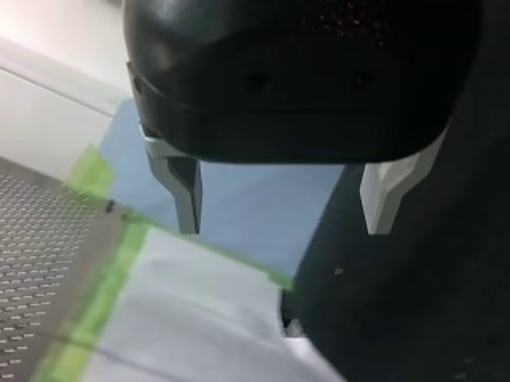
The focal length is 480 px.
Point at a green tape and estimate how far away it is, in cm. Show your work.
Pixel: (91, 179)
Edges: (74, 163), (111, 181)
Size in pixels = √((111 - 74)² + (181 - 163)²) = 41 px
Real size ≈ 7.2 cm
Depth = focal length × real size / size in pixels = 480 × 7.2 / 41 = 84.3 cm
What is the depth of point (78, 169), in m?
0.874
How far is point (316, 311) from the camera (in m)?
0.778
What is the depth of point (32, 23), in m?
1.400
